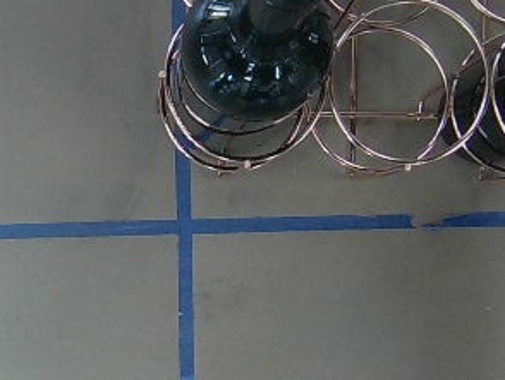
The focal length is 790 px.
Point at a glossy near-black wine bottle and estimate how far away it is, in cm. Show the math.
Location: (256, 31)
Edge pixels: (188, 12), (330, 24)
Span in pixels = √((330 − 188)² + (24 − 12)²) = 143 px
Real span ≈ 6.6 cm
Depth = focal length × real span ÷ span in pixels = 790 × 6.6 ÷ 143 = 36.5 cm
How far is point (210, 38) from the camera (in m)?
0.362
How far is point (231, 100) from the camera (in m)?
0.370
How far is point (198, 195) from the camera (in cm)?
53.2
